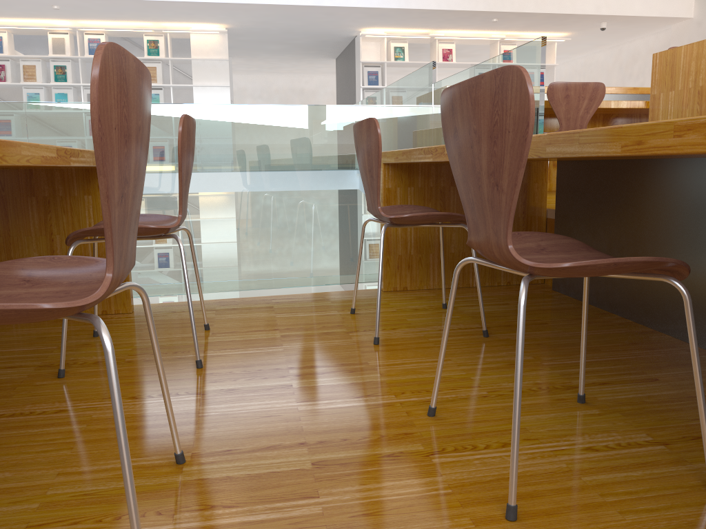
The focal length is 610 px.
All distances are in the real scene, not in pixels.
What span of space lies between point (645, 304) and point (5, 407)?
191cm

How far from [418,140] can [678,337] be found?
4.31ft

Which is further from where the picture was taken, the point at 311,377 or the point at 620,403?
the point at 311,377

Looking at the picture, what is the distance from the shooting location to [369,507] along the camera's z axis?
3.25 feet

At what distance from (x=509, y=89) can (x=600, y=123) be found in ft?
13.3

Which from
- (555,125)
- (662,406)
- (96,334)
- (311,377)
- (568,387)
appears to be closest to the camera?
(662,406)

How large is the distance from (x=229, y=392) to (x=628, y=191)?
151 centimetres

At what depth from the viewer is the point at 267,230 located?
8.42ft

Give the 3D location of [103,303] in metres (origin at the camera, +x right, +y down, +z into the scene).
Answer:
(-0.95, 0.15, 2.32)

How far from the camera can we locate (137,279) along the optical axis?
2.46m

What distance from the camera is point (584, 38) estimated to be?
8886 millimetres

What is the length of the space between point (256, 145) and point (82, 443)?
153 centimetres

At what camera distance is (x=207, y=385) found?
5.12 ft

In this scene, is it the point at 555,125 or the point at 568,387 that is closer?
the point at 568,387

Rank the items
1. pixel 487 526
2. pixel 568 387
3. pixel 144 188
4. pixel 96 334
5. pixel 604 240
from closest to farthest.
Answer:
pixel 487 526 < pixel 568 387 < pixel 96 334 < pixel 604 240 < pixel 144 188

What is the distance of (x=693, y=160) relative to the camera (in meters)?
1.81

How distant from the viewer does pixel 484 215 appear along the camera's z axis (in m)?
1.08

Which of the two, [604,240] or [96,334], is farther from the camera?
[604,240]

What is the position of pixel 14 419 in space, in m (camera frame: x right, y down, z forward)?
(-0.76, 0.35, 1.37)

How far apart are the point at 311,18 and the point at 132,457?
7.13 metres

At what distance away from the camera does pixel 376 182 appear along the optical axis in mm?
1910

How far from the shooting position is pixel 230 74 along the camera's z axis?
33.0 feet

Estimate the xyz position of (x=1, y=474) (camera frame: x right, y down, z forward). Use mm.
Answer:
(-644, 384, 1119)
